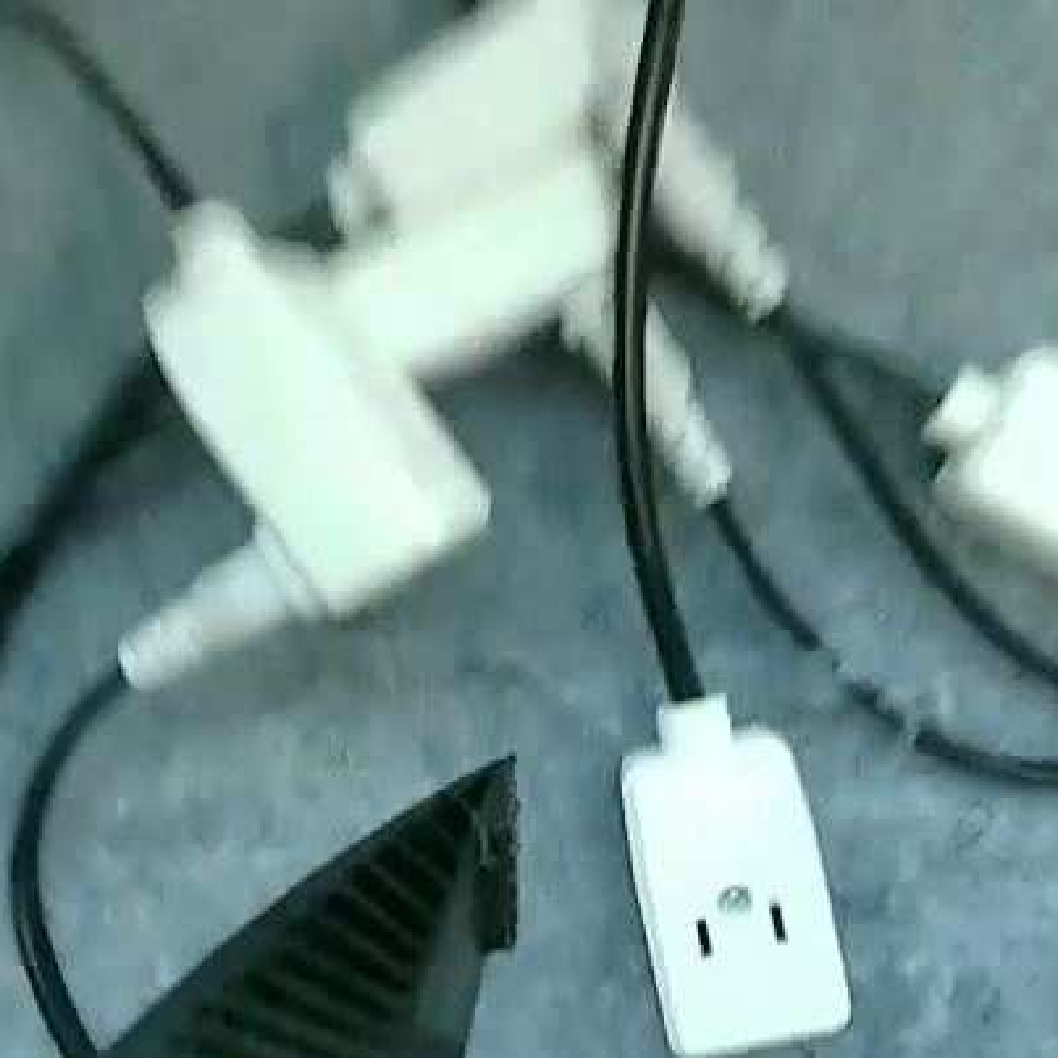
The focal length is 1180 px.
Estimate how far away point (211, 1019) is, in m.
0.092
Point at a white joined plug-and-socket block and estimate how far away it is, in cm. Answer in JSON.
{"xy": [723, 841], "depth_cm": 18.1}
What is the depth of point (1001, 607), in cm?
19.6
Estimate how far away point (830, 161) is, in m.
0.196
